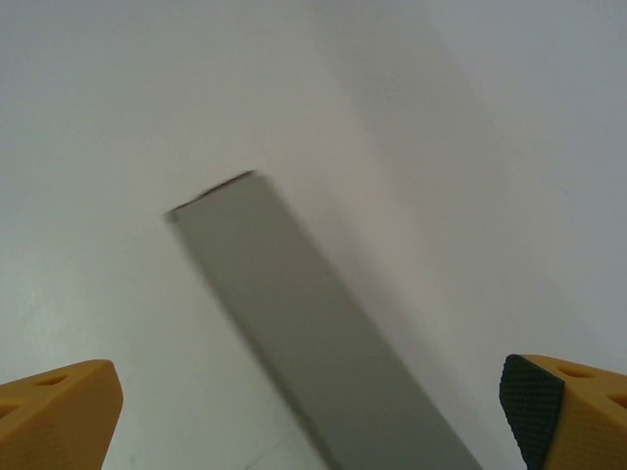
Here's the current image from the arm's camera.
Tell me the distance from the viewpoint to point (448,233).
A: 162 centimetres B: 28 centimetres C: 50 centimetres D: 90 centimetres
B
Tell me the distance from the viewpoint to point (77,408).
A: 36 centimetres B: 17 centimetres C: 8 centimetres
C
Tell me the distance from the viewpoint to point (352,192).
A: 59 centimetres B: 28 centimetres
B
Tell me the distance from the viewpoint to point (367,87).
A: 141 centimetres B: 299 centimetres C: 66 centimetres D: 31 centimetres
D
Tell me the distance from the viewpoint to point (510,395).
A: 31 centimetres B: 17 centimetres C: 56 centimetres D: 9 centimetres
D
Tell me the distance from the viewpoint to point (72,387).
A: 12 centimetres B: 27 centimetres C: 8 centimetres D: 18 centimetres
C
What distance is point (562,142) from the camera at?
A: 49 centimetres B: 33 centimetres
B
